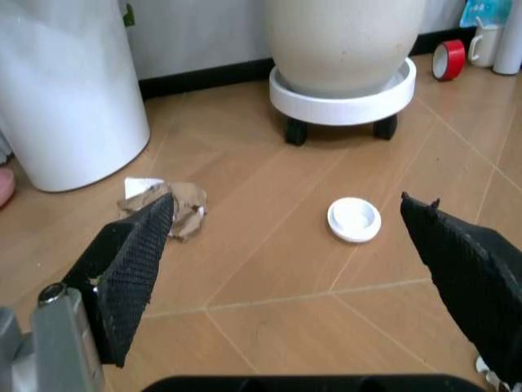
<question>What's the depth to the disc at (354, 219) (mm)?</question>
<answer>Roughly 490 mm.</answer>
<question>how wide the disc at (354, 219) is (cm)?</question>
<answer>Something like 9.6 cm.</answer>
